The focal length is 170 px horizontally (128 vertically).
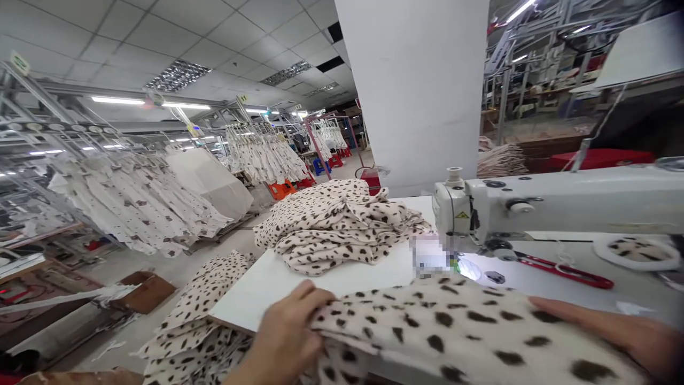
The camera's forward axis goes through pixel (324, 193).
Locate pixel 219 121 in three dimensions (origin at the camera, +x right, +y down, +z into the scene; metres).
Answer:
(-1.975, -1.808, 3.163)

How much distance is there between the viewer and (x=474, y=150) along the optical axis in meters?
0.962

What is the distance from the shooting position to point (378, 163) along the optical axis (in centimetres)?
109.4

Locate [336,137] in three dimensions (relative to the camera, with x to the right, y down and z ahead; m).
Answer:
(0.341, -2.071, 4.666)

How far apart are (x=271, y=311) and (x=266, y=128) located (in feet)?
8.643

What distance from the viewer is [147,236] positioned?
4.086 feet

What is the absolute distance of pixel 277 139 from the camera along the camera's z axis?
2403 millimetres

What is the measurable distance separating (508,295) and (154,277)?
89.39 inches

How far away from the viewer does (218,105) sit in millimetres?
2394

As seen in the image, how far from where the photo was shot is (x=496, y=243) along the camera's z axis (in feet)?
0.708

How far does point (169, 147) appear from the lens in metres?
2.700

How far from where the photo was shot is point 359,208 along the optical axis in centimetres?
37.5

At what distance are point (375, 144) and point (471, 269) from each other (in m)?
0.912

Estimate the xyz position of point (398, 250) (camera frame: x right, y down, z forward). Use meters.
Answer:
(0.169, 0.170, 0.383)

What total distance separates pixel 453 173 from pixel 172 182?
180.9 centimetres

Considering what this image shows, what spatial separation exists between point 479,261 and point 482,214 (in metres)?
0.230

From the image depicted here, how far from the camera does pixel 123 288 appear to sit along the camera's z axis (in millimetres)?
1474
